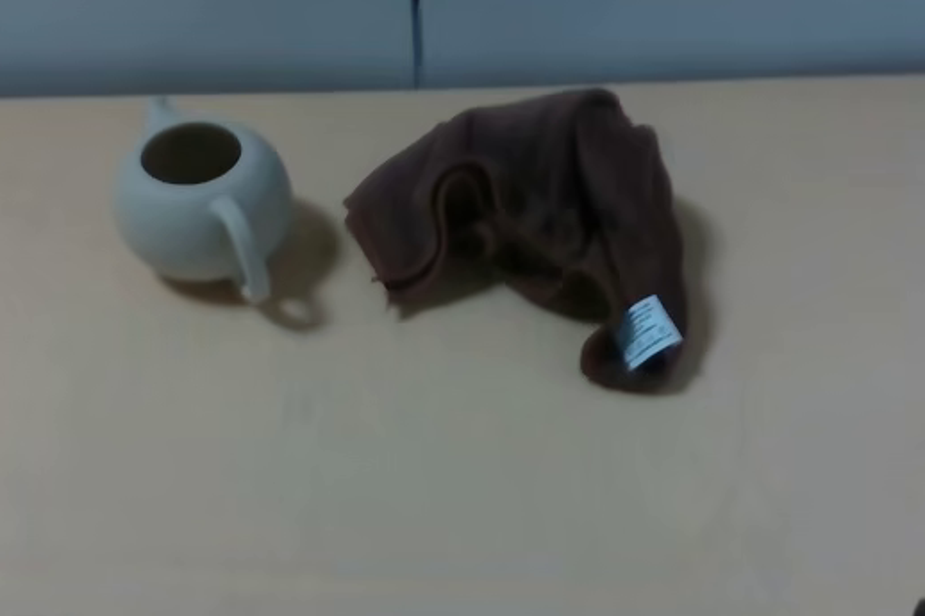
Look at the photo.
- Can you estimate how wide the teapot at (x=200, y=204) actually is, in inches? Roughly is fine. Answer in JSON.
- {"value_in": 3}
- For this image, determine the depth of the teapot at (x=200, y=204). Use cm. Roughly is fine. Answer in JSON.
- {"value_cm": 51}
